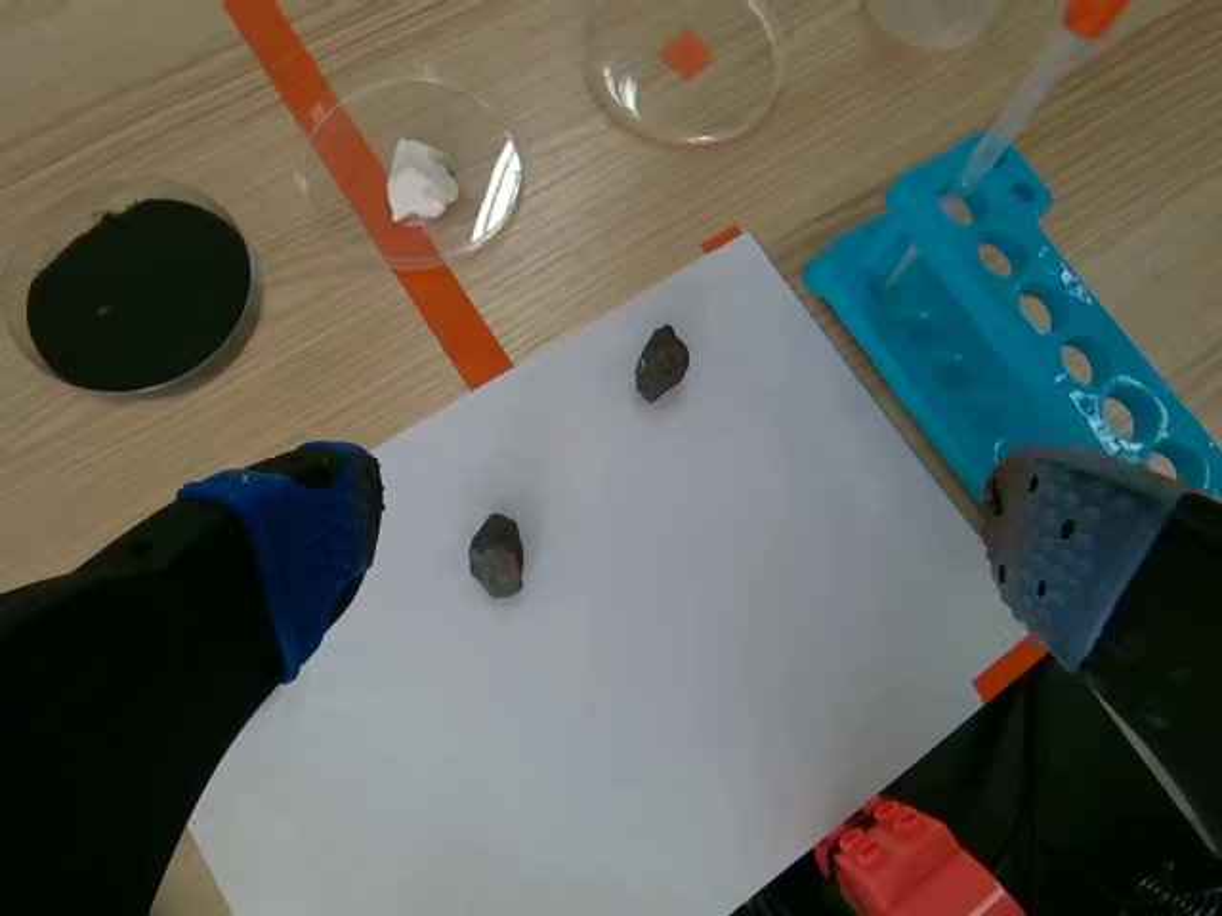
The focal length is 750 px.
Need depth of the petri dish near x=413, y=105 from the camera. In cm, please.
32.0 centimeters.
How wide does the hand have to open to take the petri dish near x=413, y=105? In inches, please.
3.5 inches.
